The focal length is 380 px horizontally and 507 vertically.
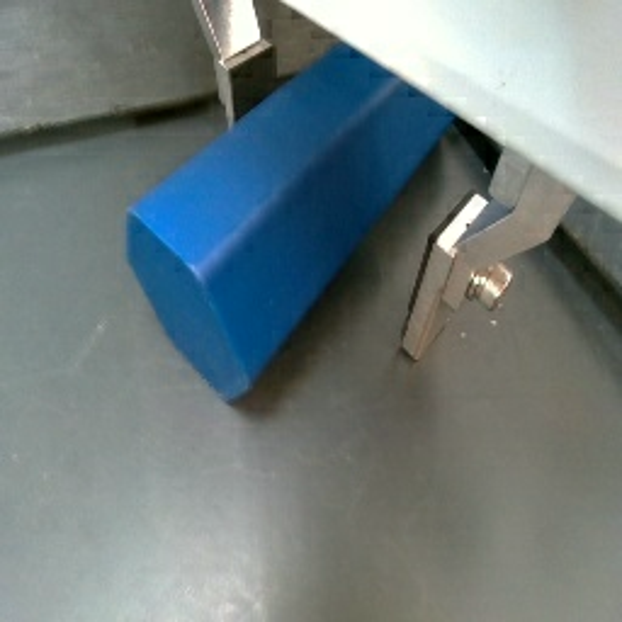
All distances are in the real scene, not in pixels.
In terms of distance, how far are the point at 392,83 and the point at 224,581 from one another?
0.404 ft

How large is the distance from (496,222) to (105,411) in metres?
0.120

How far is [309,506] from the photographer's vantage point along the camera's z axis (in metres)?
0.105

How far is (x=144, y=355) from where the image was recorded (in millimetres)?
126

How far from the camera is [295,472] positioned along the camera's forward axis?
0.110m

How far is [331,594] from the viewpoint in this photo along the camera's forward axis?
9.5cm

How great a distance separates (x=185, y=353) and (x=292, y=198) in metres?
0.051

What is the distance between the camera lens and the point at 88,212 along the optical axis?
0.156 metres

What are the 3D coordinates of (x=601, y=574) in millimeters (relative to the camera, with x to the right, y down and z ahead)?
(78, 52, 100)

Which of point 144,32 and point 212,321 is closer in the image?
point 212,321

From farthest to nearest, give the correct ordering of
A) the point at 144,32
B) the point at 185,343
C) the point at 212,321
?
1. the point at 144,32
2. the point at 185,343
3. the point at 212,321

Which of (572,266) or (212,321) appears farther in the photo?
(572,266)

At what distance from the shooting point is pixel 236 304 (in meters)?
0.091

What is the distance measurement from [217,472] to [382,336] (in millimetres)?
64

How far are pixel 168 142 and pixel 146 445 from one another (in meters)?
0.115

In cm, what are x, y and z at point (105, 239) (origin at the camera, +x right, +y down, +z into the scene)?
(-7.9, -2.2, 15.0)

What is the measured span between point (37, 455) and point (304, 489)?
0.078 m

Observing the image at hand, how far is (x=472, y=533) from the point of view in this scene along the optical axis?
0.103 metres

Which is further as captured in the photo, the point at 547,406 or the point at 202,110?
the point at 202,110

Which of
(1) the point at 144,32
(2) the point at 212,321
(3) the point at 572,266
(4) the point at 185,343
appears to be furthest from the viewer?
(1) the point at 144,32

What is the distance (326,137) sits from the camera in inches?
4.29

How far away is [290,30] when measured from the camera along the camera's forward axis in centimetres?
19.3

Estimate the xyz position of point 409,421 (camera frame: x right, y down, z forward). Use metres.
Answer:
(0.033, 0.025, 0.118)
